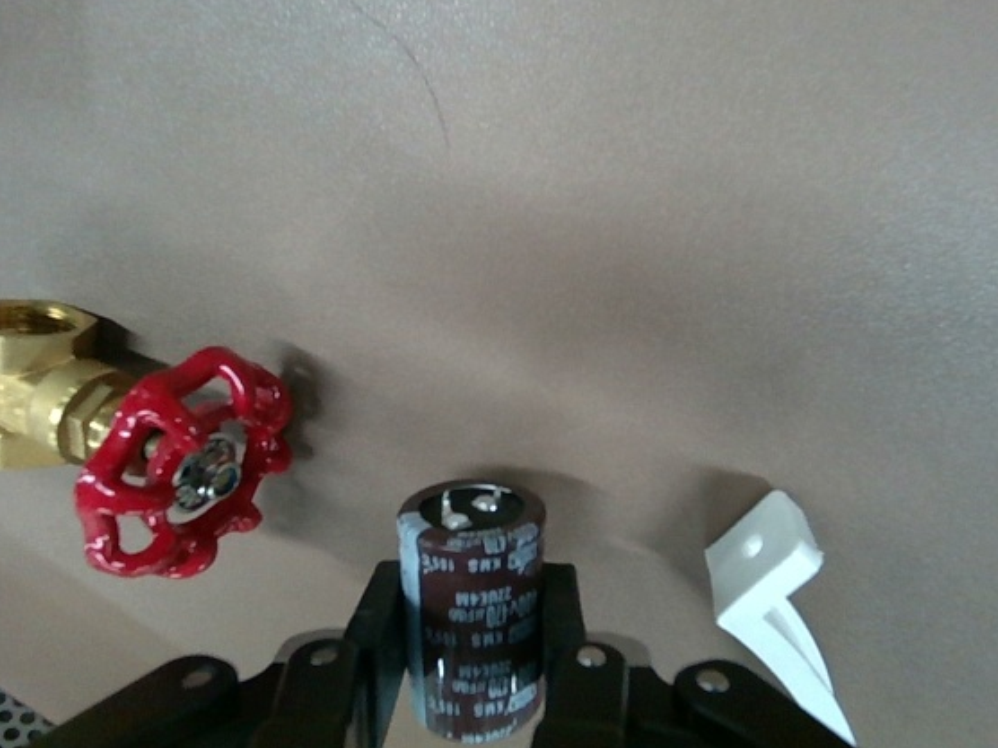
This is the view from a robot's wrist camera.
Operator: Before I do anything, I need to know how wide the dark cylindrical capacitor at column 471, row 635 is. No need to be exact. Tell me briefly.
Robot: Best guess: 0.03 metres.
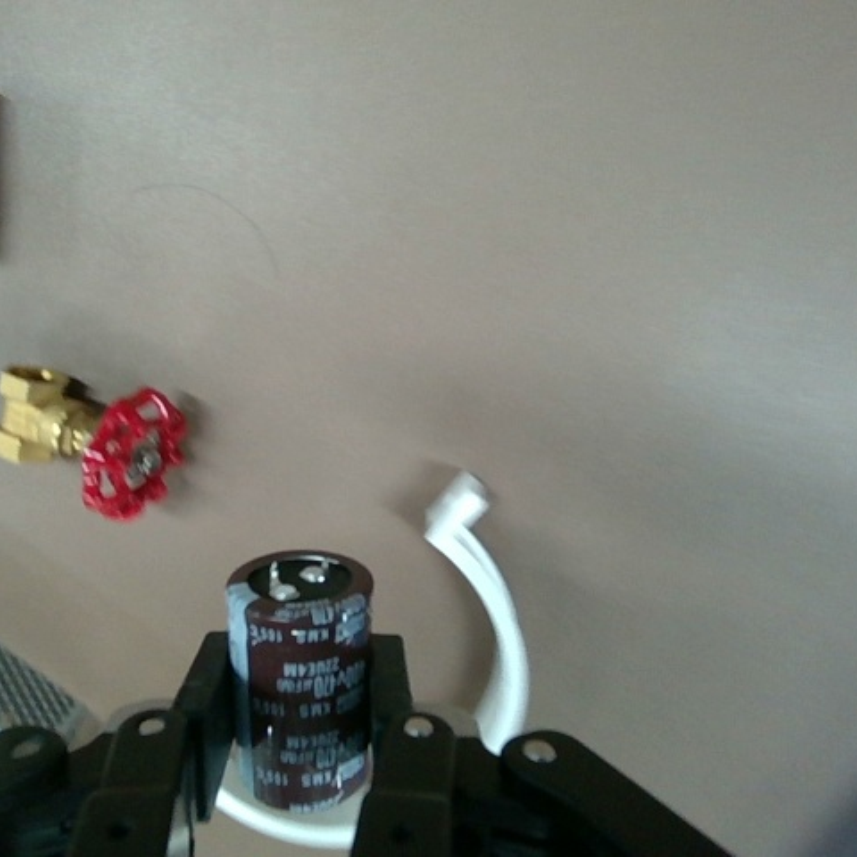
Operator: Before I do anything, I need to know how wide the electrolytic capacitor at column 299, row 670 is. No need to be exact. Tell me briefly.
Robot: Best guess: 0.03 metres.
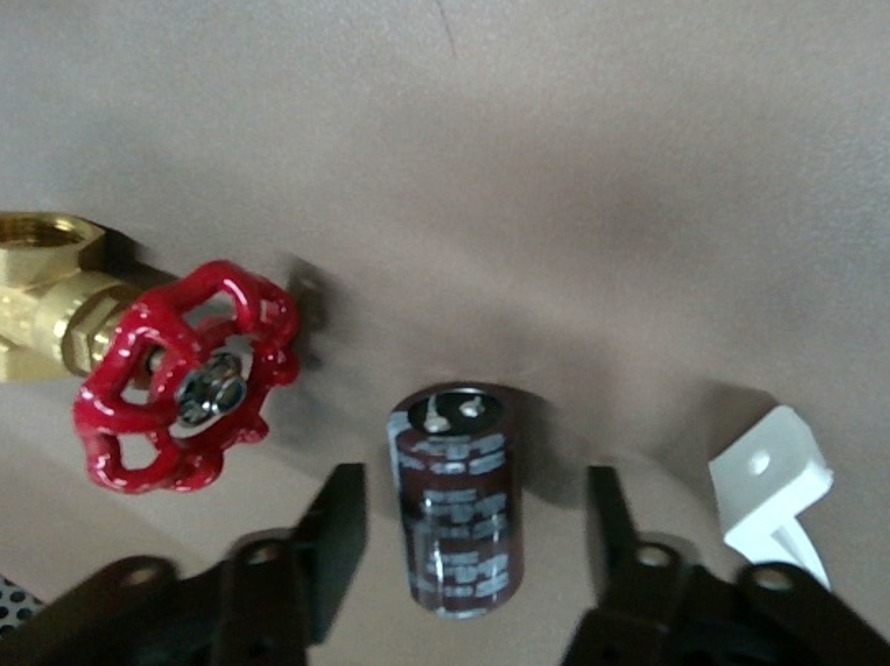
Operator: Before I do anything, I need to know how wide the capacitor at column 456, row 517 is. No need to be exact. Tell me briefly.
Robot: Best guess: 0.03 metres.
